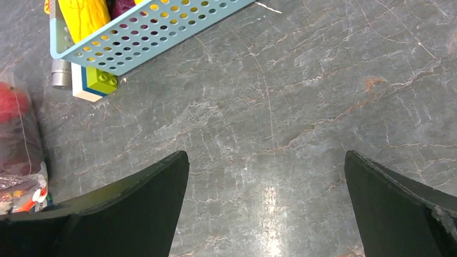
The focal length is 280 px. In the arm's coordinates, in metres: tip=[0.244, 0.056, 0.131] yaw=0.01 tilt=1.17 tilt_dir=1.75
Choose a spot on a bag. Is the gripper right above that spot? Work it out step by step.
Bag: pixel (15, 143)
Spot straight below the gripper: (317, 172)
Offset right in the image: about -0.410 m
Offset up in the image: about 0.049 m
Image right, in the arm's axes = (cos(yaw), sin(yaw)) = (cos(0.01), sin(0.01)) = (1.000, 0.010)
Image up, in the arm's axes = (-sin(yaw), cos(yaw)) = (-0.010, 1.000)
Move = offset right * image right + offset up * image up = -0.410 * (1.000, 0.010) + 0.049 * (-0.010, 1.000) = (-0.410, 0.045) m
Goal = tip + move = (0.244, 0.056) + (-0.410, 0.045) = (-0.166, 0.101) m
Length of the move = sqrt((-0.410)^2 + 0.045^2) = 0.412 m
Lined up (within 0.02 m)? 0.412 >= 0.02, so no
